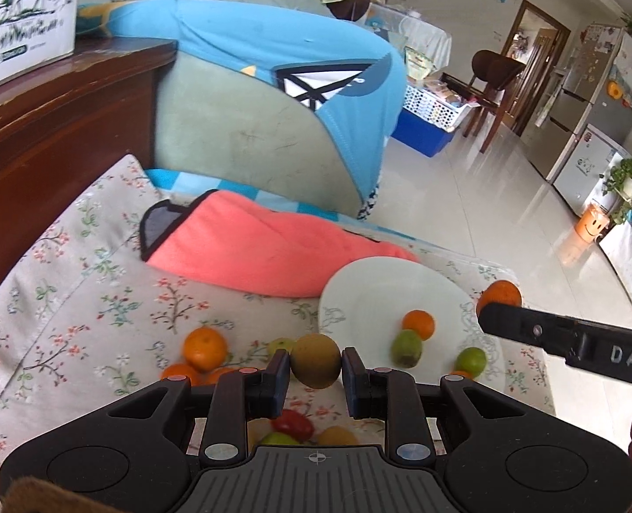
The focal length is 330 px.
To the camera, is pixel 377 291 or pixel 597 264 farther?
pixel 597 264

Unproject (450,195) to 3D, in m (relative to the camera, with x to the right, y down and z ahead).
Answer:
(0.620, -0.291, 1.413)

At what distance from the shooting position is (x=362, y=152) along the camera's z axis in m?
0.39

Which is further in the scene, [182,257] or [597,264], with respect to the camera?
[597,264]

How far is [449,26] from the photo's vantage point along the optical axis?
10.714 ft

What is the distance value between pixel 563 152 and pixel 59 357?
10.665ft

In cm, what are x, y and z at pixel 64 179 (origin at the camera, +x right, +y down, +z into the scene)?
(-24.8, -8.1, 24.9)

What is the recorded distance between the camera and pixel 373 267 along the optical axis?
0.34 metres

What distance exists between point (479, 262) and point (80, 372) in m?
0.50

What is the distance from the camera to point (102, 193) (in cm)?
29.6

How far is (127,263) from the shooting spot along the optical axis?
0.938 feet

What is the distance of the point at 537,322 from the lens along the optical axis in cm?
12.9

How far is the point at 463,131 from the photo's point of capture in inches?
95.85

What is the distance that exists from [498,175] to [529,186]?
16.24 inches

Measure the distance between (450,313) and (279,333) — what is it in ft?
0.63

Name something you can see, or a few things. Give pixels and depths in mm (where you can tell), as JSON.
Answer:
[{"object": "wooden cabinet", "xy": [55, 119]}, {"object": "pink cloth", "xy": [252, 251], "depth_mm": 302}, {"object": "lime", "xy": [472, 361], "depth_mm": 263}, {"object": "loose orange", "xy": [205, 348], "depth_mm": 217}, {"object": "red fruit", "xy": [293, 424], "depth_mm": 201}, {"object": "plate", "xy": [388, 290], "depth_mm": 337}]

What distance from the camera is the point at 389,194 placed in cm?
124.6

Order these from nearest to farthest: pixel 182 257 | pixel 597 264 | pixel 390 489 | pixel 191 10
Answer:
pixel 390 489
pixel 182 257
pixel 191 10
pixel 597 264
